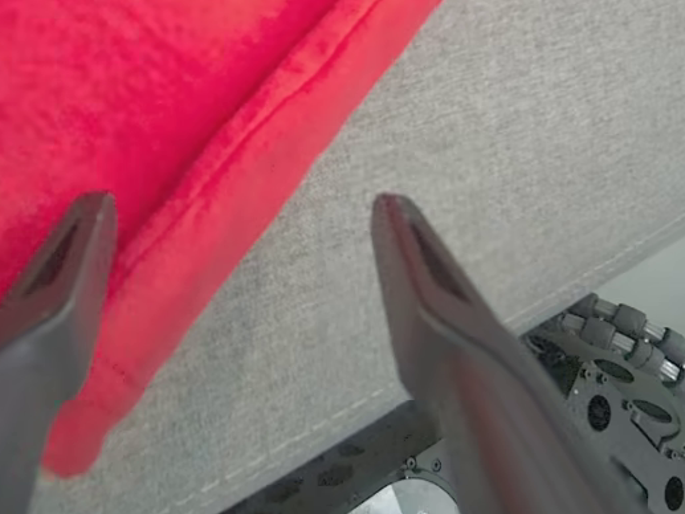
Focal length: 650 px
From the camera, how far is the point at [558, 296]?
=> around 21.0 centimeters
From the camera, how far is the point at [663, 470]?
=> around 49.5 centimeters
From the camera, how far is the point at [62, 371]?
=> around 8.2 centimeters
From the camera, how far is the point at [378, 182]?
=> around 15.5 centimeters
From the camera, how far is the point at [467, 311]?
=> around 8.9 centimeters
